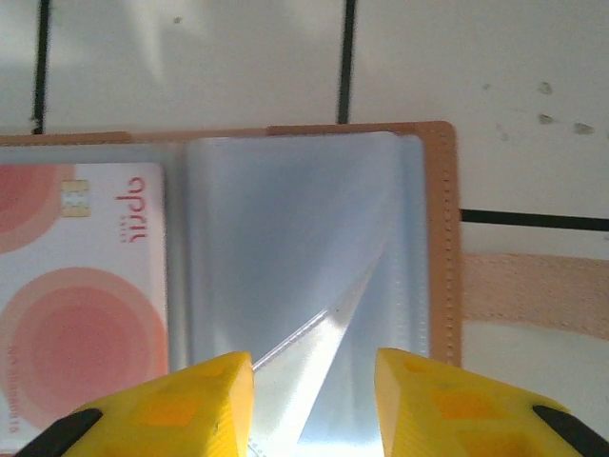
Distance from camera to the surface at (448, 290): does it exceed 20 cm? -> No.
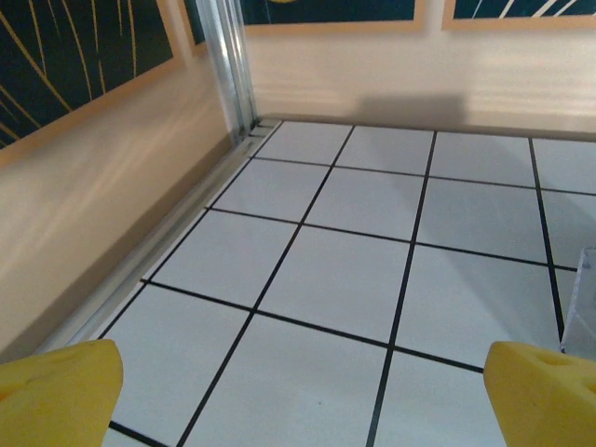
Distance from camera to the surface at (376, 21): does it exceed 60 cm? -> No.
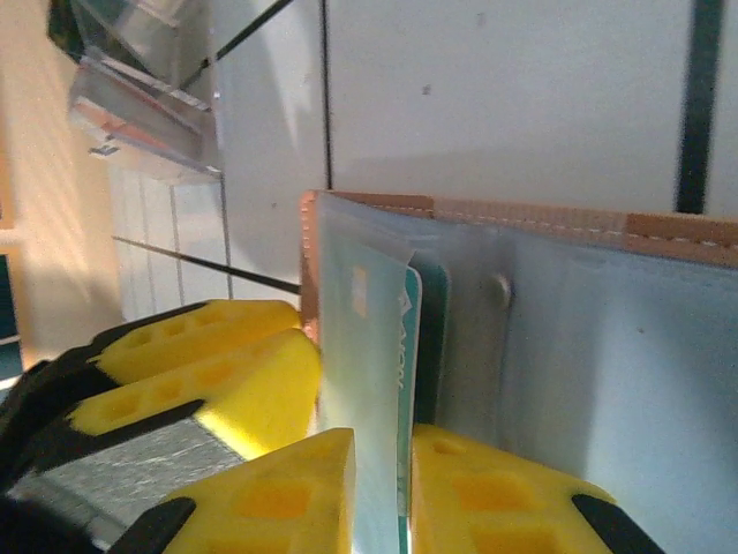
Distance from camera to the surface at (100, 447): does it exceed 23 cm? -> No.
